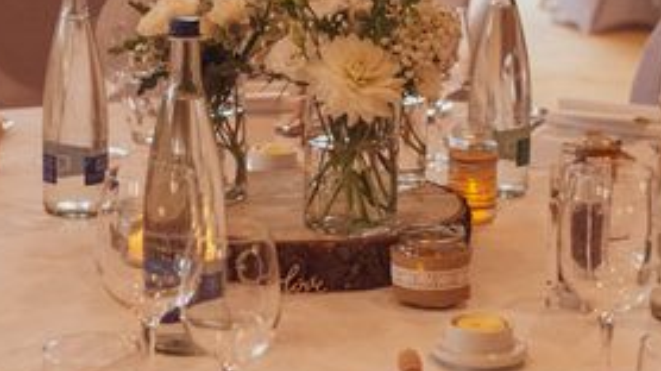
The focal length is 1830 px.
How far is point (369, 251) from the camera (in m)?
2.277
